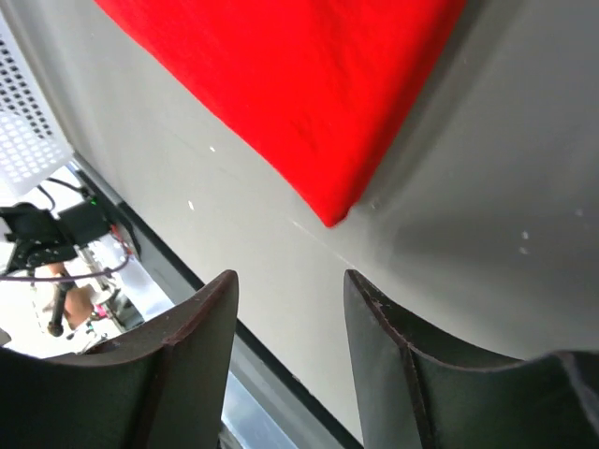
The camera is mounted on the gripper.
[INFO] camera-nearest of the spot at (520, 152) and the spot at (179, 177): the spot at (520, 152)
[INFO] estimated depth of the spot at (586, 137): 8 cm
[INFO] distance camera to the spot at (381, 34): 9 cm
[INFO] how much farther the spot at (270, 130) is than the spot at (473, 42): 5 cm
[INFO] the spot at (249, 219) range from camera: 23 cm
